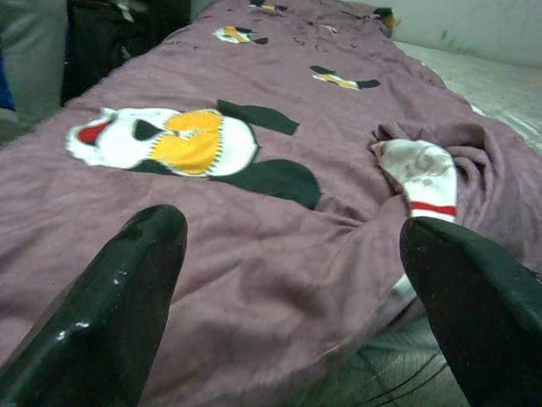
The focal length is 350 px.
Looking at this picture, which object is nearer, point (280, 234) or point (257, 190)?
point (280, 234)

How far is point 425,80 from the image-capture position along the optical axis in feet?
2.449

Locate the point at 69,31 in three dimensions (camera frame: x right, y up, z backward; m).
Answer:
(-0.523, 0.434, -0.880)

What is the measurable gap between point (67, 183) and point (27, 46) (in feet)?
2.394

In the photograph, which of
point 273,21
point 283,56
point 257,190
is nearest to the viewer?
point 257,190

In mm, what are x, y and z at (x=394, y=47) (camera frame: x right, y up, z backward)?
(358, 460, -1029)

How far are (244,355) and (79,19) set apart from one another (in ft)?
3.326

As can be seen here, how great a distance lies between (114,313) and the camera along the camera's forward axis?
0.193ft

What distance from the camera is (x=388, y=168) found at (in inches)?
11.85

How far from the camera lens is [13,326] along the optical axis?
171mm

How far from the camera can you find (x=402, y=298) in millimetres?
161

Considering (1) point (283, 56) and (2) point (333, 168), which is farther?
(1) point (283, 56)

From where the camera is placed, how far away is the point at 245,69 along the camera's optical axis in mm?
615

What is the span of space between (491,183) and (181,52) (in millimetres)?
599

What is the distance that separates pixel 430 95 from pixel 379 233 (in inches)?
21.82

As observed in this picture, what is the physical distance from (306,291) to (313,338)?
0.071 ft

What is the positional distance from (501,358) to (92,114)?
41.7cm

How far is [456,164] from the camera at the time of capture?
233 millimetres

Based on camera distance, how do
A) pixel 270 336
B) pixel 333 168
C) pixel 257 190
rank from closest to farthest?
pixel 270 336, pixel 257 190, pixel 333 168

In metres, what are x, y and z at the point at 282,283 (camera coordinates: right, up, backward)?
(0.004, -0.040, -0.170)

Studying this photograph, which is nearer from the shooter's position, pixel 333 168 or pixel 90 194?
pixel 90 194

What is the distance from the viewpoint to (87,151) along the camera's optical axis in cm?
30.9

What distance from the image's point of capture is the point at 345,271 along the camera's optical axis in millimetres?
173
